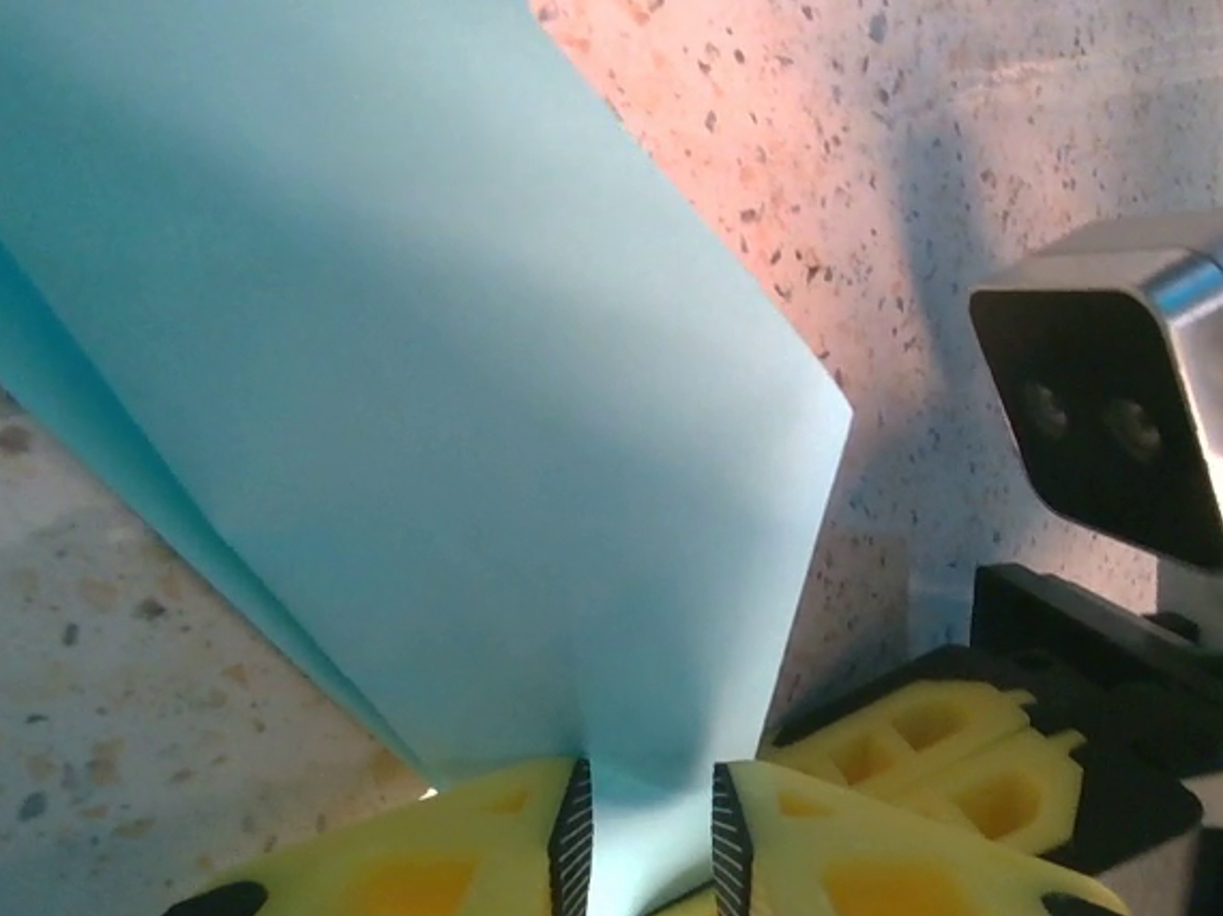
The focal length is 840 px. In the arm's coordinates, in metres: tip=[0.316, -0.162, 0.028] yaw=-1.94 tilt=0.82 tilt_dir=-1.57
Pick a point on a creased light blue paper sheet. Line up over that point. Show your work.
Creased light blue paper sheet: at (348, 284)
Spot straight below the gripper: (570, 751)
Gap right in the picture ≈ -0.024 m
Gap up in the picture ≈ 0.056 m
Picture right, in the arm's axes = (cos(yaw), sin(yaw)) = (cos(-1.94), sin(-1.94)) = (-0.361, -0.933)
Picture up, in the arm's axes = (-sin(yaw), cos(yaw)) = (0.933, -0.361)
Move = gap right × picture right + gap up × picture up = -0.024 × (-0.361, -0.933) + 0.056 × (0.933, -0.361) = (0.061, 0.002) m
New position = tip + move = (0.316, -0.162) + (0.061, 0.002) = (0.377, -0.160) m
Distance to move = √(0.061² + 0.002²) = 0.061 m
Already lined up (within 0.02 m)? 0.061 ≥ 0.02, so no
